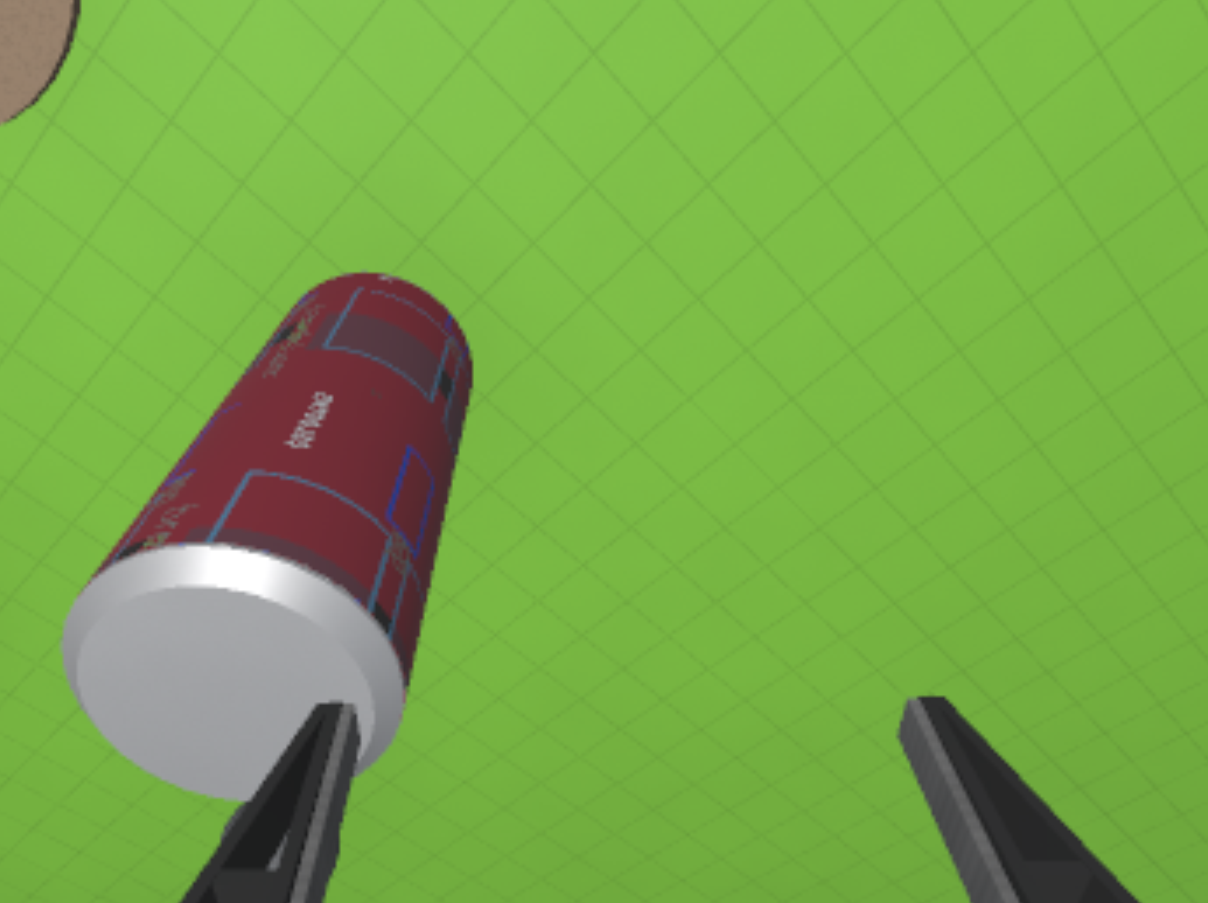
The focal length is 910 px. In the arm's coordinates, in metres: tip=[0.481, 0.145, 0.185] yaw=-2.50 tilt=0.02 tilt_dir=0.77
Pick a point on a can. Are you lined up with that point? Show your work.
Can: pixel (285, 547)
Spot straight below the gripper: (598, 323)
Error right in the picture ≈ -0.049 m
Error up in the picture ≈ 0.014 m, after correcting for the viewing angle (in raw pixels, the point is below the landing spot)
Picture right, in the arm's axes = (cos(yaw), sin(yaw)) = (cos(-2.50), sin(-2.50)) = (-0.801, -0.598)
Picture up, in the arm's axes = (-sin(yaw), cos(yaw)) = (0.598, -0.801)
Move = error right × picture right + error up × picture up = -0.049 × (-0.801, -0.598) + 0.014 × (0.598, -0.801) = (0.048, 0.018) m
New position = tip + move = (0.481, 0.145) + (0.048, 0.018) = (0.529, 0.163) m
Distance to move = √(0.048² + 0.018²) = 0.051 m
Lined up (within 0.02 m)? 0.051 ≥ 0.02, so no
